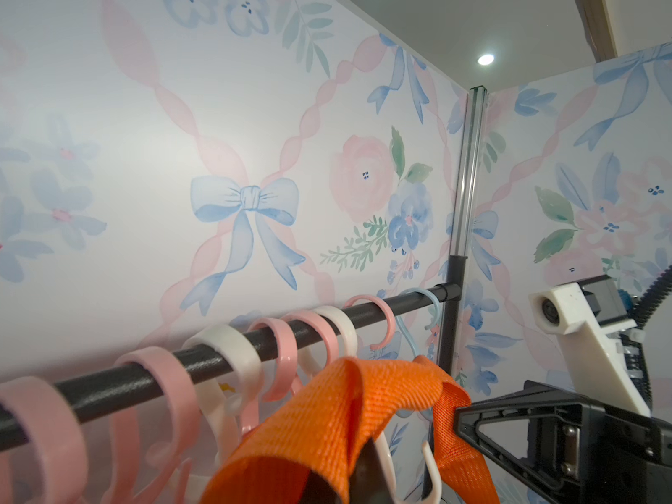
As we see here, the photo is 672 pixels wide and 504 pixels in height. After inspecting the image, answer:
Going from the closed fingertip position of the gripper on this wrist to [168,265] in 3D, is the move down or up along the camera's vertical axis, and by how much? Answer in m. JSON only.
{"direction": "up", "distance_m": 0.037}

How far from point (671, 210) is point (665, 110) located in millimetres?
149

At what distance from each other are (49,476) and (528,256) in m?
0.71

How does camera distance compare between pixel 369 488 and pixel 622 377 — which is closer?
pixel 369 488

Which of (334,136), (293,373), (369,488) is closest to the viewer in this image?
(369,488)

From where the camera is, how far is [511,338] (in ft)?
2.03

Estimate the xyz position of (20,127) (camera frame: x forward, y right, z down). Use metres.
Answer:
(0.241, -0.256, -0.095)

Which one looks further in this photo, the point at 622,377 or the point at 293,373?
the point at 622,377

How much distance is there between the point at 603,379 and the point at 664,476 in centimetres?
5.2

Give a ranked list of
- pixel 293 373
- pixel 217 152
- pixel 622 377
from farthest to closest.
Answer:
1. pixel 217 152
2. pixel 622 377
3. pixel 293 373

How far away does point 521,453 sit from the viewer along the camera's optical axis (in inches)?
7.47

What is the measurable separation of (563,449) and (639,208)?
0.50 metres

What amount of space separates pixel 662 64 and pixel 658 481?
59.7 centimetres

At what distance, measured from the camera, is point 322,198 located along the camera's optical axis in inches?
17.38

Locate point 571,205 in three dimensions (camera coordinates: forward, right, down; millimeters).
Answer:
(528, 456, -83)

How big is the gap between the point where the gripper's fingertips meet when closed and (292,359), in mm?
54

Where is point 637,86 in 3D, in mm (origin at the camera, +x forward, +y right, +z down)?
(454, 502, -258)

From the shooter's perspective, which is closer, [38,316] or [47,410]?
[47,410]

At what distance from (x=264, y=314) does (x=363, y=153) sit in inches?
11.51

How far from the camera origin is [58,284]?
0.868 ft

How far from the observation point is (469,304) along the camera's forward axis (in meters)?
0.69

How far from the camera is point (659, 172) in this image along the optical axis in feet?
1.44

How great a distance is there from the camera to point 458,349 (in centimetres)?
71.7

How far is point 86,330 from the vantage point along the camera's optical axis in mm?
280

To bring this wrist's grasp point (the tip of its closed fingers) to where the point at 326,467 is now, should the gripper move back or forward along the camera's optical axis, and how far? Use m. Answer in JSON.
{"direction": "back", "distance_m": 0.030}

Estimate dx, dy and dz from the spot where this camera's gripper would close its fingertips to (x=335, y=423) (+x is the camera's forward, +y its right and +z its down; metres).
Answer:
(-0.023, -0.004, -0.011)

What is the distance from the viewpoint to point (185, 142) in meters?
0.32
